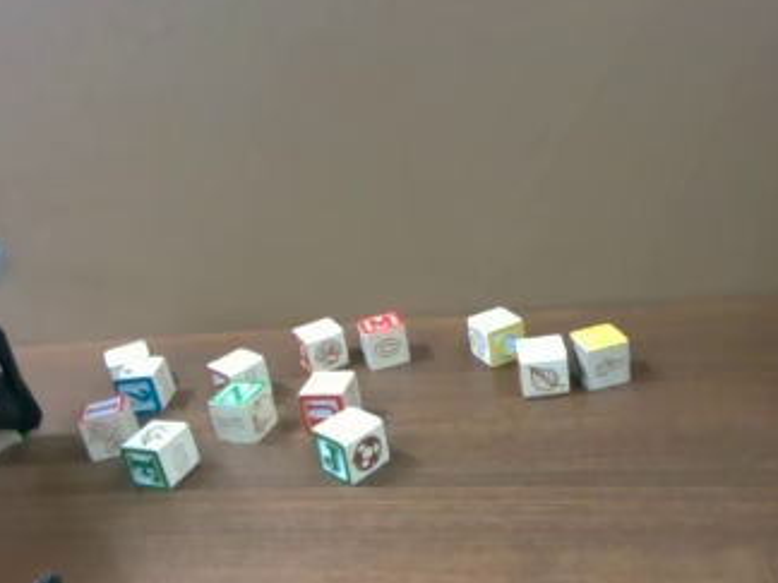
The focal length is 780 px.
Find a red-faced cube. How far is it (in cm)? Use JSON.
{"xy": [327, 392], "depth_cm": 48.9}
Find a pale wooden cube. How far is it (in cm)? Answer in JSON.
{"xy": [349, 435], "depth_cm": 44.2}
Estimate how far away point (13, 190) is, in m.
0.649
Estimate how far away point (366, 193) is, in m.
0.613
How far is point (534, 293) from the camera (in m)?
0.635
